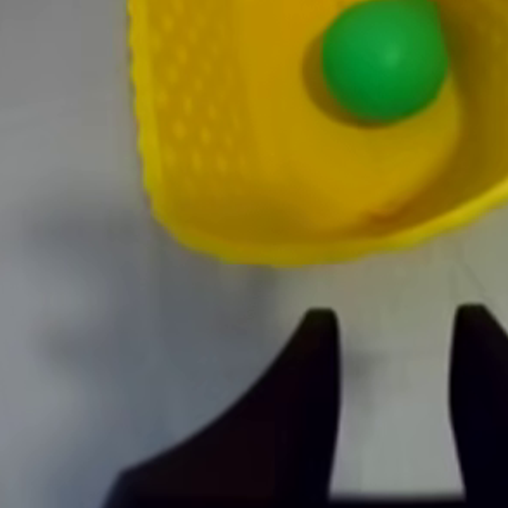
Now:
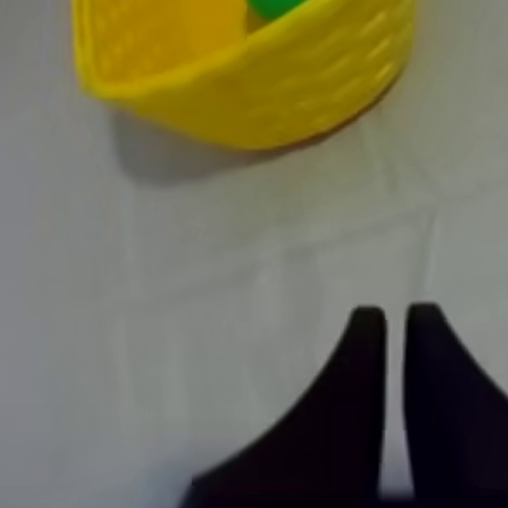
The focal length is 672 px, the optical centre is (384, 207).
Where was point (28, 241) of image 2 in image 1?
[36, 270]
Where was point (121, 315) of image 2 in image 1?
[149, 379]
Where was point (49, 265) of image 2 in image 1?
[62, 304]
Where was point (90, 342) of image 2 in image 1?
[113, 399]
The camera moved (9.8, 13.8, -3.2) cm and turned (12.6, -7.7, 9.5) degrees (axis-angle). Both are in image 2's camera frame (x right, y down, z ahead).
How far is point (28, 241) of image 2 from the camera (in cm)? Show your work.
Match in image 1: (36, 270)
Lens distortion: too large to triangulate
Estimated depth ~ 43.2 cm
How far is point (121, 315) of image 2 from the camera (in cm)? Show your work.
Match in image 1: (149, 379)
Lens distortion: too large to triangulate
Estimated depth ~ 39.5 cm
